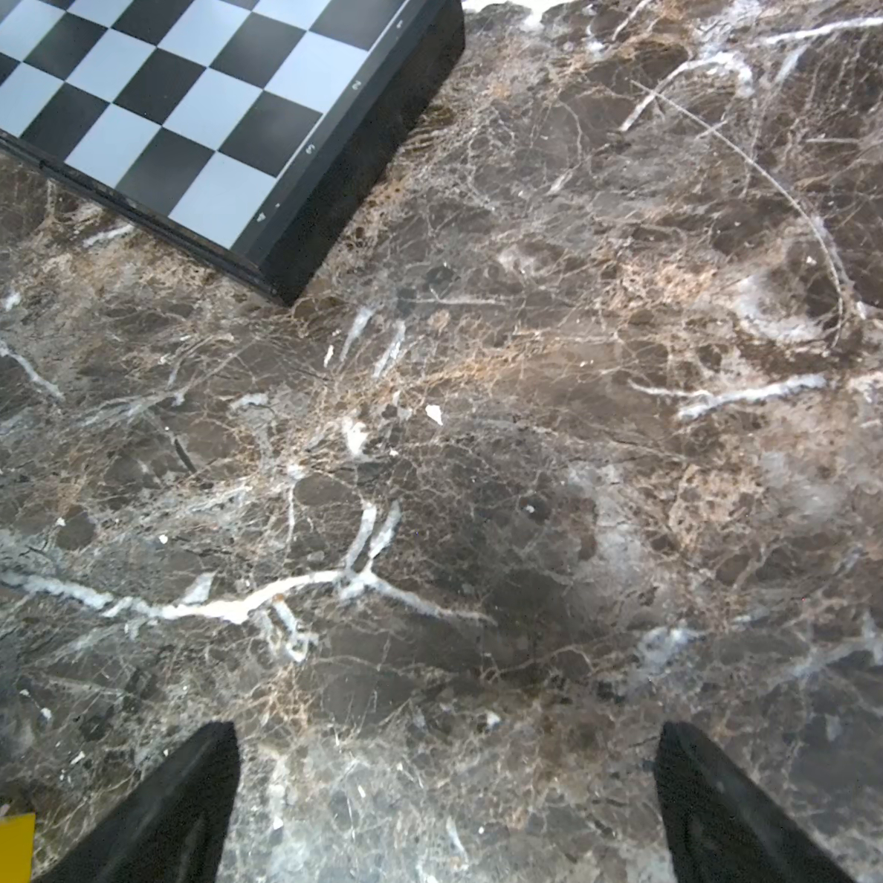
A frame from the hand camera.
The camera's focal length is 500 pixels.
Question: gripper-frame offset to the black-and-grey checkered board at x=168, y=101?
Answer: 4.6 inches left / 4.7 inches up / 7.4 inches forward

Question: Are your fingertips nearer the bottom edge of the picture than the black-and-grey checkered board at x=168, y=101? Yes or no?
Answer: yes

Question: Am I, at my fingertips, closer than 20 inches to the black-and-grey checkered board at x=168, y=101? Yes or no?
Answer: yes

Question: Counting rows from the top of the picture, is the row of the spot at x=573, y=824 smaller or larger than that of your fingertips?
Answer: larger

